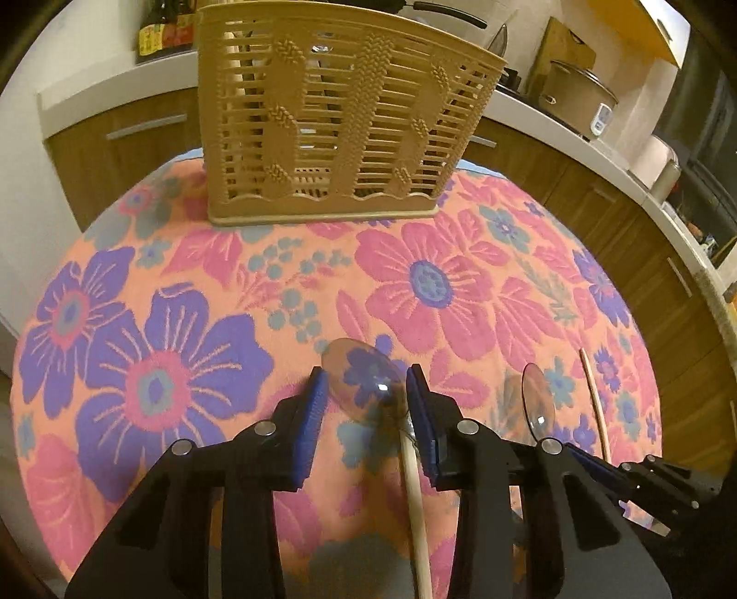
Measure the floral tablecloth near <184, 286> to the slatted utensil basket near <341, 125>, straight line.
12.9 centimeters
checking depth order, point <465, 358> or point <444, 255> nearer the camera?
Point <465, 358>
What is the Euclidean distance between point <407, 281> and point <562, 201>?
62.4 centimeters
